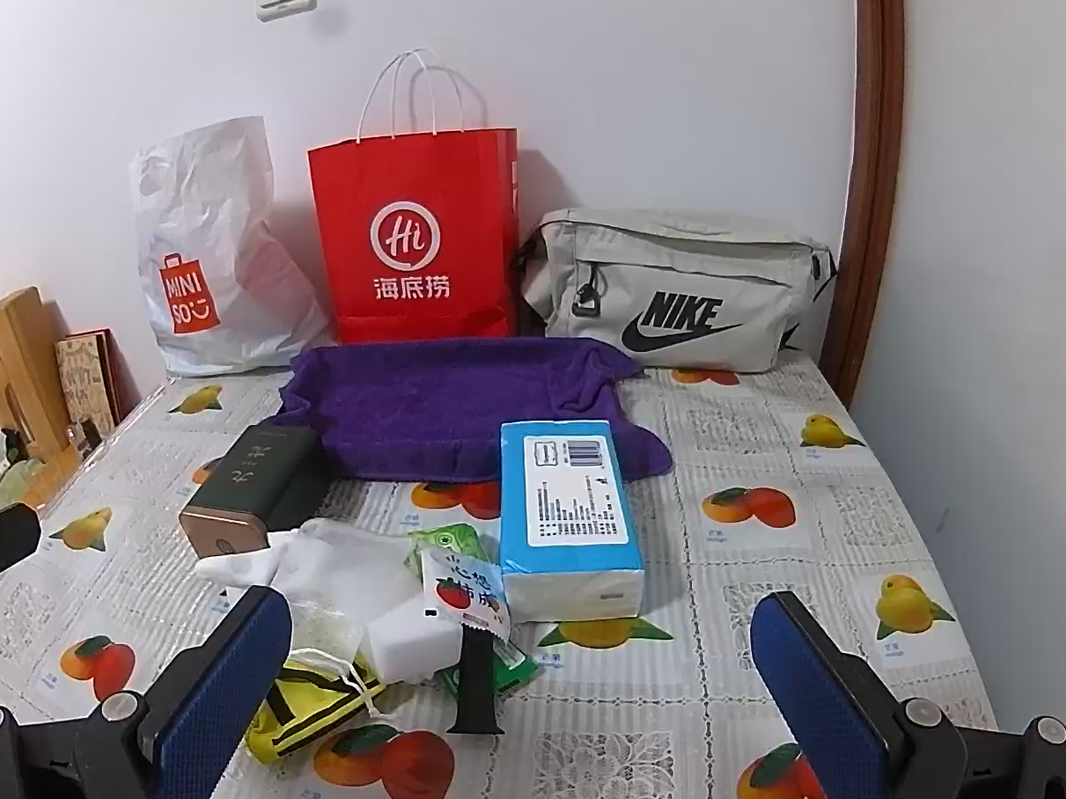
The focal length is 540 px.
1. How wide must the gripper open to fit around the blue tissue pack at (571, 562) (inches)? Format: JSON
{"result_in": 3.4}
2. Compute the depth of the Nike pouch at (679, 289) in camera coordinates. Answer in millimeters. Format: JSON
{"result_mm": 583}
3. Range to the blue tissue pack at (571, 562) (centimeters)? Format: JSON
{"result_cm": 32.3}
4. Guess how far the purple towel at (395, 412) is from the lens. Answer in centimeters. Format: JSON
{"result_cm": 55.9}
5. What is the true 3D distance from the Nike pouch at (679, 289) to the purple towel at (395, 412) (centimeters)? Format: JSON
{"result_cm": 34.3}
